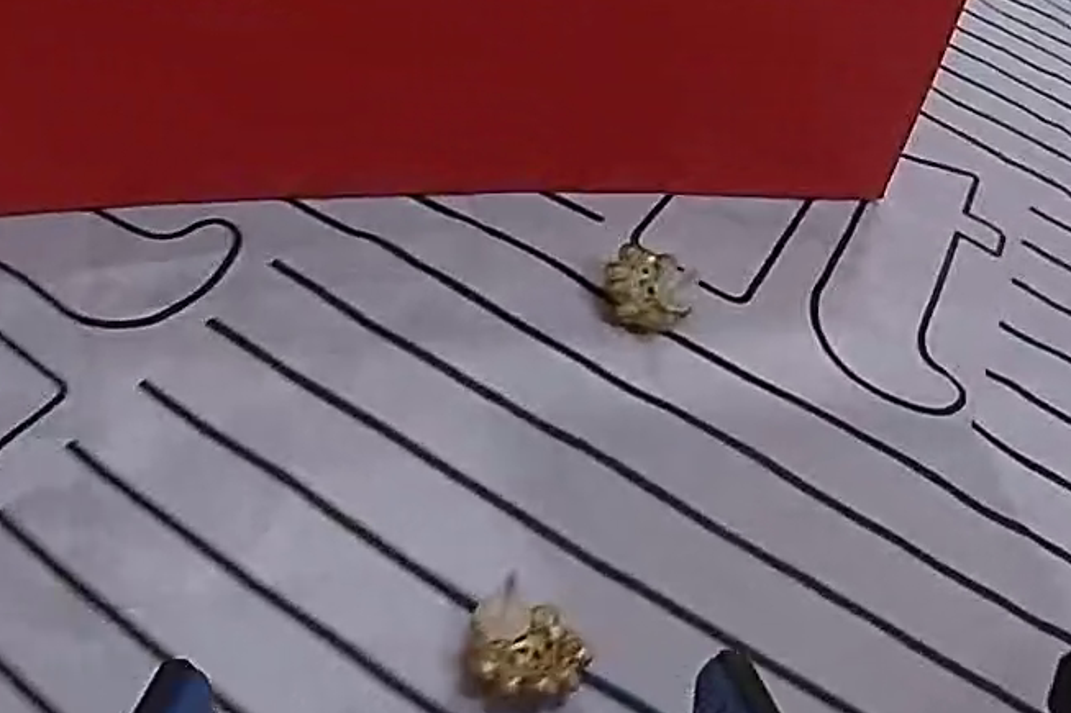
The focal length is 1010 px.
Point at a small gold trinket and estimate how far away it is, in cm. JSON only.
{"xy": [525, 656], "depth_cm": 14.9}
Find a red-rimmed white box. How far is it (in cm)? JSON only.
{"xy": [425, 41], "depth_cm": 18.4}
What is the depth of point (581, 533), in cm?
16.9
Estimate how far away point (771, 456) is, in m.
0.182
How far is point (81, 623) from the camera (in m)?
0.149
